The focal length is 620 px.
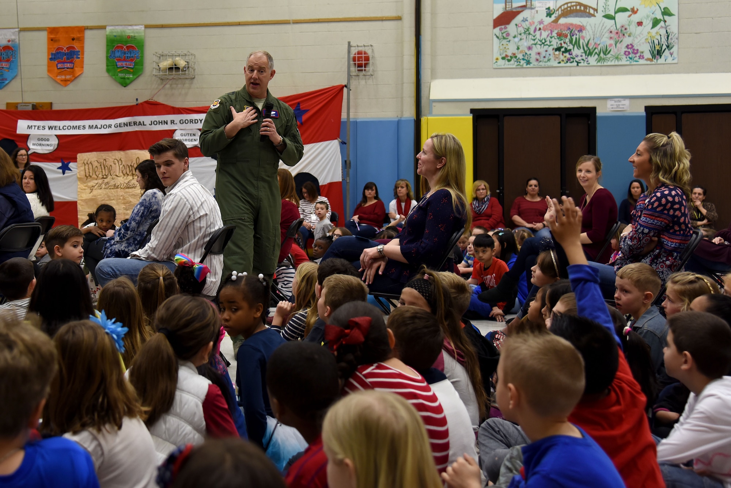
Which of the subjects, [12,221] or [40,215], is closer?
[12,221]

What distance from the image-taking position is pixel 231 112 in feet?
11.6

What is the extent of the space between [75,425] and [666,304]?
7.16ft

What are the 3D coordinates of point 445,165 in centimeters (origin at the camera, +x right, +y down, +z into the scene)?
(39, -38, 300)

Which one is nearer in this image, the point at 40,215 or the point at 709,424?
the point at 709,424

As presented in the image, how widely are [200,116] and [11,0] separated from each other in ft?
11.4

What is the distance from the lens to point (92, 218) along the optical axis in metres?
6.86

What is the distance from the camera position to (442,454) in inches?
62.7

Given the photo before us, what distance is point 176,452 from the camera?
89cm

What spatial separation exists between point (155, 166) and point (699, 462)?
2956 mm

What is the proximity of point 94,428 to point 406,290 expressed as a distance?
1345 mm

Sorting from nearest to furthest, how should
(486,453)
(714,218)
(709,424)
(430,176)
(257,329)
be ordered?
(709,424)
(486,453)
(257,329)
(430,176)
(714,218)

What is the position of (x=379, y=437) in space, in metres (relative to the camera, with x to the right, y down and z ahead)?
(0.02, 0.33, 1.05)

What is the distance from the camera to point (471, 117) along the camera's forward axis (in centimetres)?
845

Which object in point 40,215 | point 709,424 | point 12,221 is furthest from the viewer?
point 40,215

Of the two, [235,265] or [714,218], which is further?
[714,218]

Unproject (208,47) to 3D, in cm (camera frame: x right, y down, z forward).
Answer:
(-226, -284, 897)

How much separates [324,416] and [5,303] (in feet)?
6.71

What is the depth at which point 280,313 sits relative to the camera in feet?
9.77

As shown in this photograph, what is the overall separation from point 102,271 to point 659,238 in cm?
275

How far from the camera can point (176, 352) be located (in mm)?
1823

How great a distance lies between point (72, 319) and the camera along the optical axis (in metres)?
2.08

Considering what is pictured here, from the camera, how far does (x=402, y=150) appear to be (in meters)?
8.70
